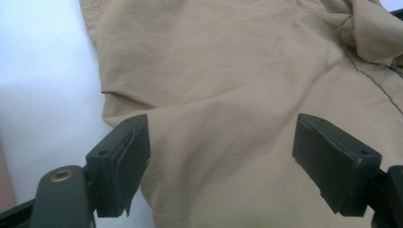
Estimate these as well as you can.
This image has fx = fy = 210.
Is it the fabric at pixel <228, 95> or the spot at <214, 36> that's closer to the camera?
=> the fabric at pixel <228, 95>
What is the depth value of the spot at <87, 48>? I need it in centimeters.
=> around 20.7 cm
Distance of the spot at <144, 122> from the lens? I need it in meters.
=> around 0.093 m
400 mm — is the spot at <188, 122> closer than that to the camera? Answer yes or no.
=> yes
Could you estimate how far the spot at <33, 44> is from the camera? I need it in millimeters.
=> around 199 mm
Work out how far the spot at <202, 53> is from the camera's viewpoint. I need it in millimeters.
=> around 229 mm
